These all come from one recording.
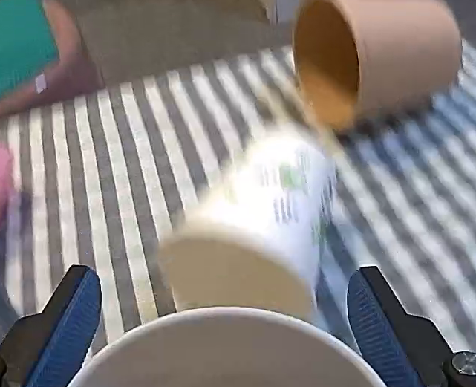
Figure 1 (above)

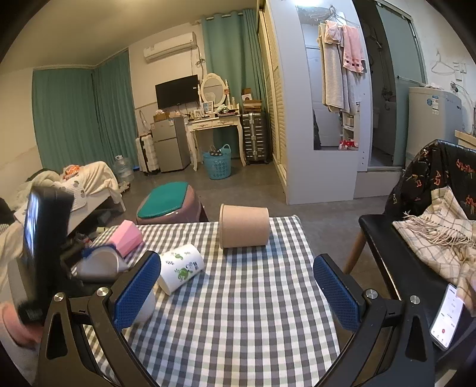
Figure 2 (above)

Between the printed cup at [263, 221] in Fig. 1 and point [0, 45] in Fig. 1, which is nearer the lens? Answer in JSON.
{"estimate": "printed cup at [263, 221] in Fig. 1"}
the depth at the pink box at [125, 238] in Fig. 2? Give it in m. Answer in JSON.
{"estimate_m": 0.353}
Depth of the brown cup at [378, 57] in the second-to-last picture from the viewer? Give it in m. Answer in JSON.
{"estimate_m": 0.235}
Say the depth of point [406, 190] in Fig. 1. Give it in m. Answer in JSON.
{"estimate_m": 0.256}
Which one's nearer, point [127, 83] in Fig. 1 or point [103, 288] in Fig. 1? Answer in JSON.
{"estimate": "point [103, 288] in Fig. 1"}
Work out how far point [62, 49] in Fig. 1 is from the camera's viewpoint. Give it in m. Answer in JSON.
{"estimate_m": 0.498}
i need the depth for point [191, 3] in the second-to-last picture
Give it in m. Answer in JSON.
{"estimate_m": 1.530}
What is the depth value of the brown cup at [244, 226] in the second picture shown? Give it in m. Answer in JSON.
{"estimate_m": 0.318}
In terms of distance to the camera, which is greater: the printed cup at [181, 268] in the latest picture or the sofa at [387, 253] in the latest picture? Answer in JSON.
{"estimate": "sofa"}
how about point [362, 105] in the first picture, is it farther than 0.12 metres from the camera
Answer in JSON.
{"estimate": true}
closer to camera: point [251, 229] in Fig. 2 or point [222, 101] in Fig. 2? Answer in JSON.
{"estimate": "point [251, 229] in Fig. 2"}
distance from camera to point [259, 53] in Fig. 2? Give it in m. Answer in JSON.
{"estimate_m": 2.021}
